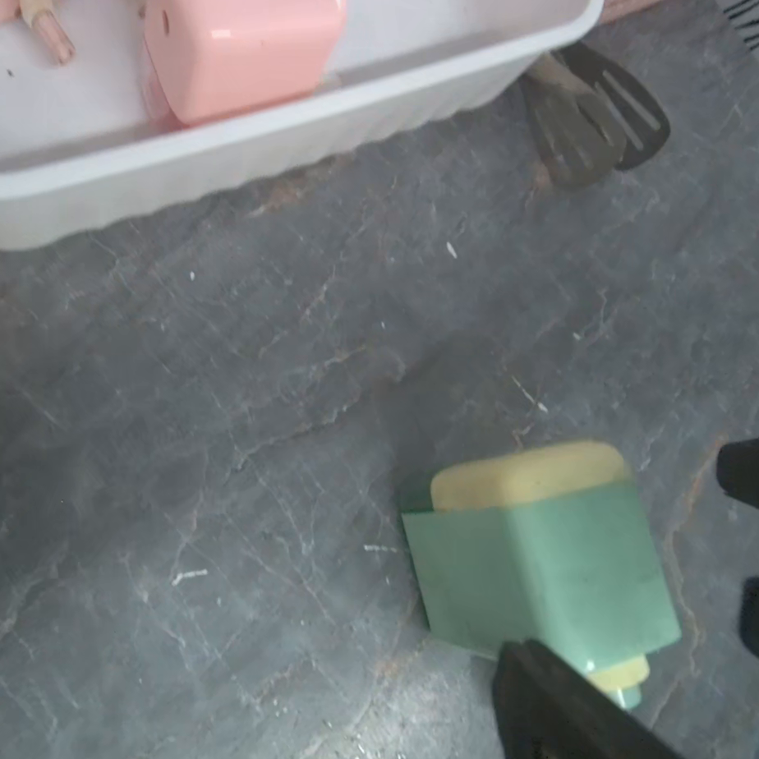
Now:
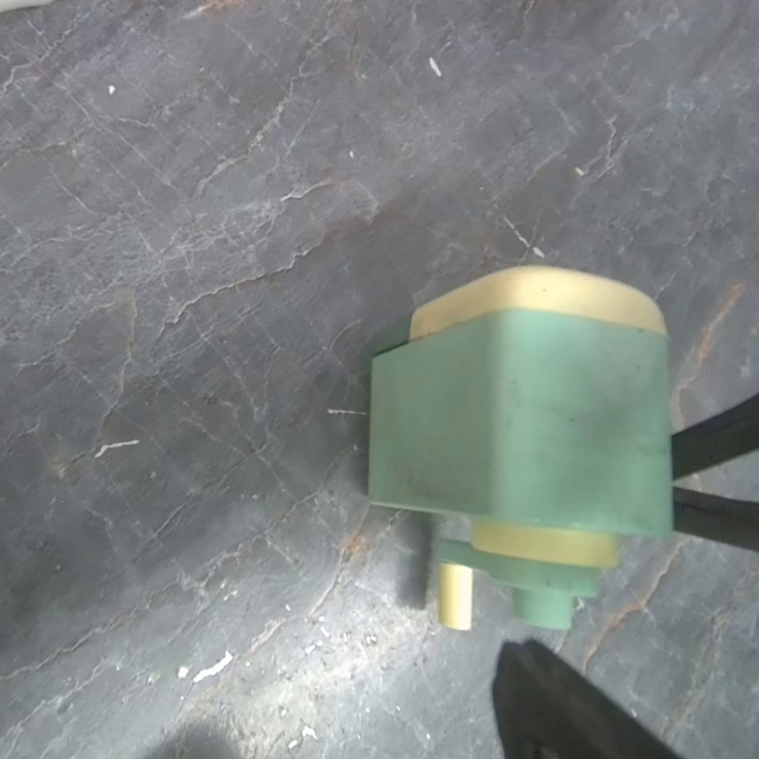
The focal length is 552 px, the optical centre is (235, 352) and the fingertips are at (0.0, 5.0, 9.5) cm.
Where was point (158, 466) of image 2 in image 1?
[223, 593]
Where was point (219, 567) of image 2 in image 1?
[272, 685]
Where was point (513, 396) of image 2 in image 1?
[539, 576]
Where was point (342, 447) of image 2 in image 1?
[376, 580]
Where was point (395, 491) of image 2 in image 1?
[457, 637]
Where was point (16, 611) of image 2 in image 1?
[105, 719]
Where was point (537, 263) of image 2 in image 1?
[539, 427]
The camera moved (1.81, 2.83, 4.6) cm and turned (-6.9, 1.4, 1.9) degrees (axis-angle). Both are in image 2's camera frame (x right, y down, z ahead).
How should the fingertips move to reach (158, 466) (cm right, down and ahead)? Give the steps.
Same point in image 1: (223, 593)
Lens distortion: small
Without the rotation = (223, 593) rotated by (6.9, -1.4, -1.9) degrees = (217, 518)
Disparity in x = 217 - 158 = 59 px
Pixels from centre = 217 - 235 = -18 px
Depth = (focal length * move right - pixels from centre * move ahead) / disparity = (552 * 1.81 - (-18) * 4.6) / 59 = (999.12 - (-82.8)) / 59 = 1081.92 / 59 = 18.3 cm
Right of the camera ~ -2.6 cm
Down from the camera ~ 3.5 cm
Offset = (right, down, depth) - fingertips = (-2.6, 3.5, 18.3) - (0.0, 5.0, 9.5) = (-2.6, -1.5, 8.8) cm
Is that point where the fingertips would close? no
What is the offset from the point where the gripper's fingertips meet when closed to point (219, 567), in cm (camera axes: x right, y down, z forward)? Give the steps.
Same point in image 1: (272, 685)
Lens distortion: small
Without the rotation = (272, 685) rotated by (6.9, -1.4, -1.9) degrees = (266, 599)
Disparity in x = 266 - 219 = 47 px
Pixels from centre = 266 - 235 = 31 px
Depth = (focal length * move right - pixels from centre * move ahead) / disparity = (552 * 1.81 - 31 * 4.6) / 47 = (999.12 - 142.6) / 47 = 856.52 / 47 = 18.2 cm
Right of the camera ~ -0.5 cm
Down from the camera ~ 6.6 cm
Offset = (right, down, depth) - fingertips = (-0.5, 6.6, 18.2) - (0.0, 5.0, 9.5) = (-0.5, 1.6, 8.7) cm
Is that point where the fingertips would close? no
